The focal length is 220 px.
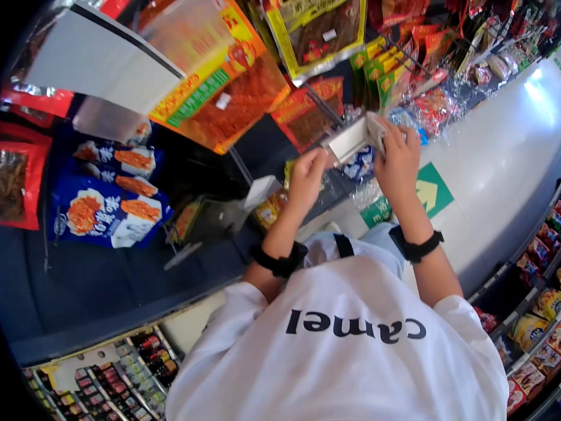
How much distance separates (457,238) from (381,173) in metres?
1.141

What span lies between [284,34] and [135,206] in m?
0.329

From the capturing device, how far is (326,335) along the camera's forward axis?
0.187 m

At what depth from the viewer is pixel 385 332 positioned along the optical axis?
0.608 feet

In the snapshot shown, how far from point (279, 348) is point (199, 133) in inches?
11.12

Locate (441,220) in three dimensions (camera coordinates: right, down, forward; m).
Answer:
(0.945, 0.064, 1.020)

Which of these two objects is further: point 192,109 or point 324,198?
point 324,198

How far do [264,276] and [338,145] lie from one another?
23.8 centimetres

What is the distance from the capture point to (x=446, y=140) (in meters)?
0.858

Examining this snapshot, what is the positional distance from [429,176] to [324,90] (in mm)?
1088

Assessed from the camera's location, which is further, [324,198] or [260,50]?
[324,198]

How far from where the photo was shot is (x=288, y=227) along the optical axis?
1.088 ft

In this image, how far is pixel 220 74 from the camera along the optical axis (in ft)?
0.693

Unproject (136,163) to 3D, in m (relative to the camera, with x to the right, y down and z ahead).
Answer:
(-0.248, -0.078, 0.301)

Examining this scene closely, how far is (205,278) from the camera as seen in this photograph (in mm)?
750

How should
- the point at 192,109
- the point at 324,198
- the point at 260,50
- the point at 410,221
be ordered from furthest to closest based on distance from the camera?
the point at 324,198 > the point at 410,221 > the point at 192,109 > the point at 260,50

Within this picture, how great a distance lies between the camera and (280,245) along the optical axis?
337mm

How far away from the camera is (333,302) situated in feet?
0.760

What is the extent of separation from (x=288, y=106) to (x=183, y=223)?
0.360 metres

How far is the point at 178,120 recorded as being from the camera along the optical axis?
0.238 m

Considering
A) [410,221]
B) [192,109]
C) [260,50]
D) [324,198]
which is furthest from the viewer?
[324,198]

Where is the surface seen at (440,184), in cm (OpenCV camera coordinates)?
(98.8, -16.2, 106.6)
